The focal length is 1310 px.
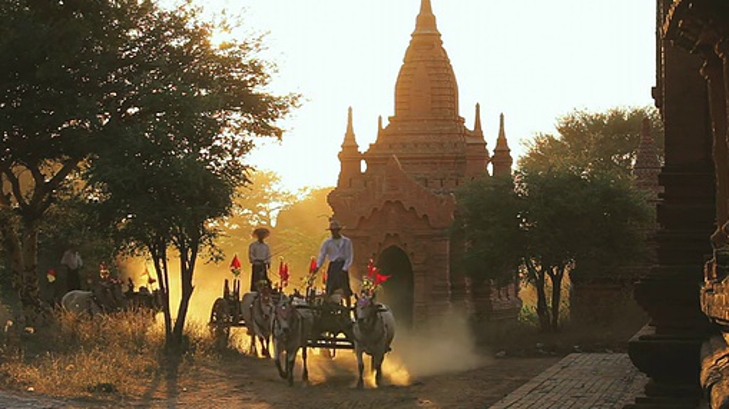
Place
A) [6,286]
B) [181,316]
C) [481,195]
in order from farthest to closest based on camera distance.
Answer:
[6,286] → [481,195] → [181,316]

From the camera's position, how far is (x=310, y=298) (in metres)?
19.5

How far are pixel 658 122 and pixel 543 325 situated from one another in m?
37.9

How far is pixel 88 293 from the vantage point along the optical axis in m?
26.3

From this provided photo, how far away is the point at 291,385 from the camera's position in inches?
738

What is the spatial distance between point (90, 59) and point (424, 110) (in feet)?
54.7

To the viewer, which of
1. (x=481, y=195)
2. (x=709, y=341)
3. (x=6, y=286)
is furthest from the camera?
(x=6, y=286)

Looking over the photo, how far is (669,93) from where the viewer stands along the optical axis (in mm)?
13414

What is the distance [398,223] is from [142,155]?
539 inches

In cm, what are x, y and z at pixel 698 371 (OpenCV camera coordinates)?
(315, 157, 1241)

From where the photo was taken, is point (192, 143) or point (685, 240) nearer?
point (685, 240)

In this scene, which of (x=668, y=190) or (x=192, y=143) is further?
(x=192, y=143)

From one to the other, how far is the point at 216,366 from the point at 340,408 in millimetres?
5763

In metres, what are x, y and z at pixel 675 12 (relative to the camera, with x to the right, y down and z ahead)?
(2.27, -1.41, 9.60)

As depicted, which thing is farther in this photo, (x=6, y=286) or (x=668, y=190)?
(x=6, y=286)

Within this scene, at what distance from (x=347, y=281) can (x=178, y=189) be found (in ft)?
16.0

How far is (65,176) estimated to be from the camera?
95.5ft

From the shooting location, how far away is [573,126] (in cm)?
7102

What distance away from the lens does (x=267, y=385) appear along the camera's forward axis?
18.9 meters

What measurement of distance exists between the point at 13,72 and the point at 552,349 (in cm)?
1263

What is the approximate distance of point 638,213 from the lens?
1216 inches

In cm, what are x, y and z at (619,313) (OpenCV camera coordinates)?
(591, 254, 3043)

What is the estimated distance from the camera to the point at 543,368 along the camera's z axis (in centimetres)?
2305
